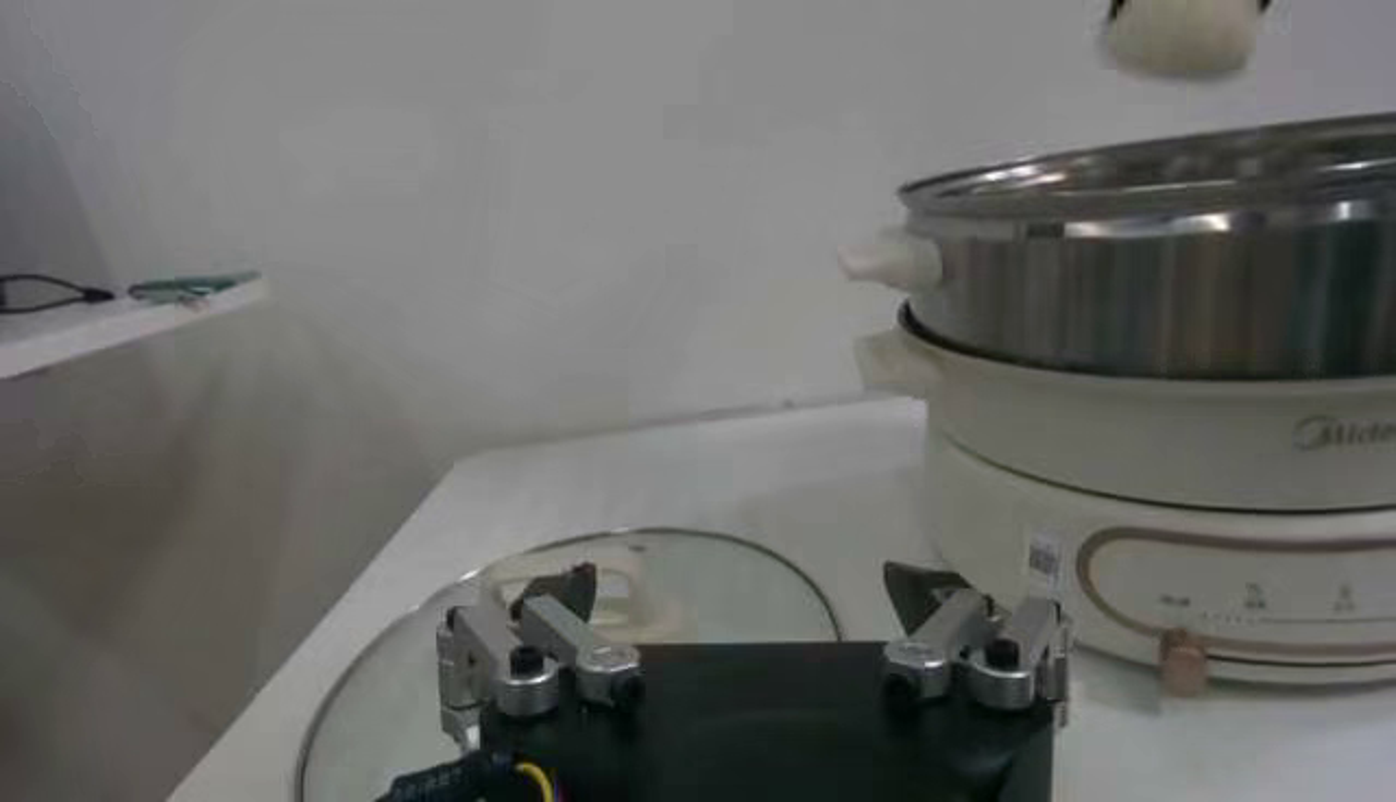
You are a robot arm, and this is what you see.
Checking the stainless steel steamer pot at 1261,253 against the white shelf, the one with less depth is the stainless steel steamer pot.
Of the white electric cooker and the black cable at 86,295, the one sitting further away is the black cable.
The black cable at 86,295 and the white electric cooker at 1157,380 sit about 84.4 cm from each other.
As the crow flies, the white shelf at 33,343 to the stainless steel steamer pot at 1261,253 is 61.9 cm.
